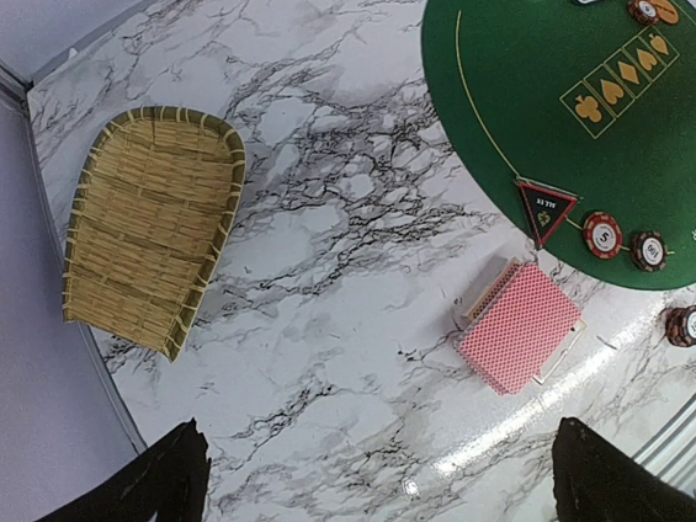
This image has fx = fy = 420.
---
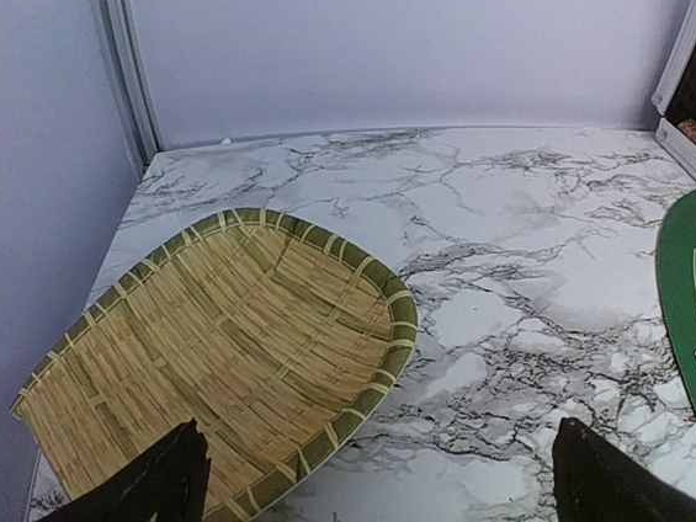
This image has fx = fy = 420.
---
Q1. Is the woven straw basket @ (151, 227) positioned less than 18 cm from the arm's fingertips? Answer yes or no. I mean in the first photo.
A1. No

